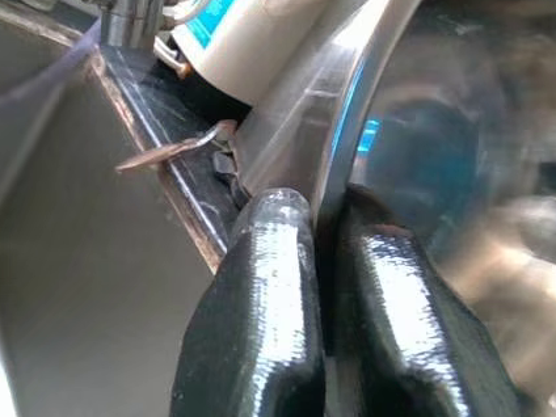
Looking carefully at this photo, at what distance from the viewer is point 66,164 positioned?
0.403m

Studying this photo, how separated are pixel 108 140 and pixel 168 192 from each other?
0.082 m

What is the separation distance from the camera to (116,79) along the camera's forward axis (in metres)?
0.389

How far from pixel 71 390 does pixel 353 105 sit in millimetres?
340

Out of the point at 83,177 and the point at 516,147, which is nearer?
the point at 516,147

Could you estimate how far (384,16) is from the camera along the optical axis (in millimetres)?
81

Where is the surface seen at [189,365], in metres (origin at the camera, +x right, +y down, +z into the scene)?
(-0.011, 0.019, 0.063)

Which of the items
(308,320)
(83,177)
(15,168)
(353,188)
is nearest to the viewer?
(308,320)

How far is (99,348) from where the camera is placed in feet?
1.116

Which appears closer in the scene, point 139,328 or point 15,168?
point 139,328

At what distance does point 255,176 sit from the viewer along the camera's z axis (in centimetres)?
33.8

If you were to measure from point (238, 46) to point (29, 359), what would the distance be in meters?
0.285

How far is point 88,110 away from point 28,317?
0.166m

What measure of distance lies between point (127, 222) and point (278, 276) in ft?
0.952

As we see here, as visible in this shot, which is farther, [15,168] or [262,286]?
[15,168]

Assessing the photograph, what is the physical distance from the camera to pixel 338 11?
339 millimetres

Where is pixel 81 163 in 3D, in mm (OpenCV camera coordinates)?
(-147, -34, 388)

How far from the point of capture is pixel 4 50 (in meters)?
0.388

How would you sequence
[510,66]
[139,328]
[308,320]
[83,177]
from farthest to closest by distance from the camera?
[83,177] > [139,328] > [510,66] > [308,320]

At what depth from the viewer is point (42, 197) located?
421 millimetres

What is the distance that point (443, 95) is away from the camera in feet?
0.515

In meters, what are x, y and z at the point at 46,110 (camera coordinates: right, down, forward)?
(-0.196, -0.082, 0.434)
